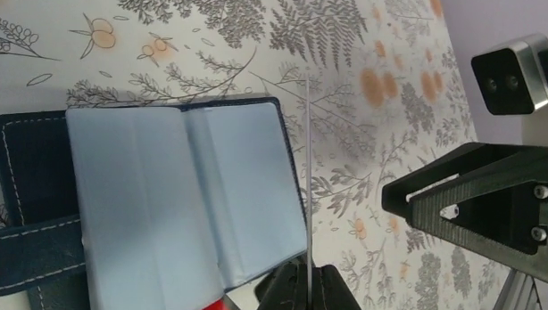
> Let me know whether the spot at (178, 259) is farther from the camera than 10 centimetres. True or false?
True.
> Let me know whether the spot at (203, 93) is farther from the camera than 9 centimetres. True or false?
True.
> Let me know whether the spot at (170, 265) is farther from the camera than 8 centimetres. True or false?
True.
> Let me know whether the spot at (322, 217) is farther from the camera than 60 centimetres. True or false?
False.
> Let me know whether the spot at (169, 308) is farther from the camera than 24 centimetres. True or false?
False.
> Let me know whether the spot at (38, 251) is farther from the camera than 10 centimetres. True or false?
True.
